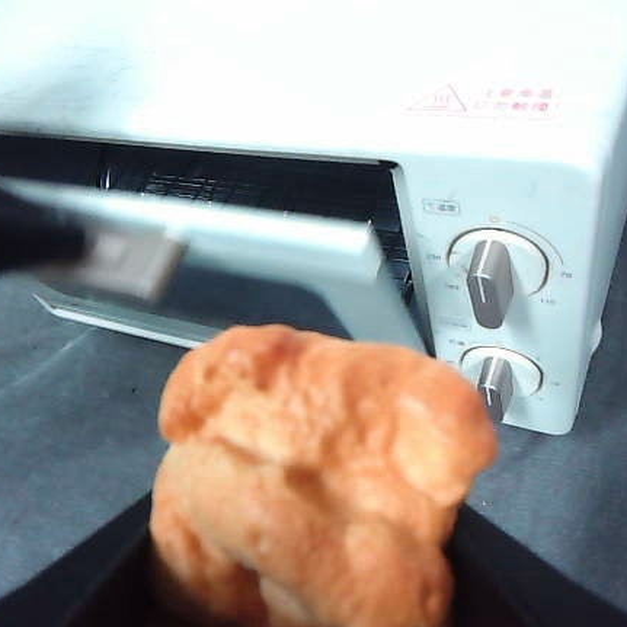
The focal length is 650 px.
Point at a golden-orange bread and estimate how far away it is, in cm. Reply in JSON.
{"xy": [320, 480], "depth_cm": 9.5}
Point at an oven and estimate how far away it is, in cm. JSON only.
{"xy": [298, 74], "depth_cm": 25.9}
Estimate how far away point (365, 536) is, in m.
0.091
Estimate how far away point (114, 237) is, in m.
0.266
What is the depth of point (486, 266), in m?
0.229
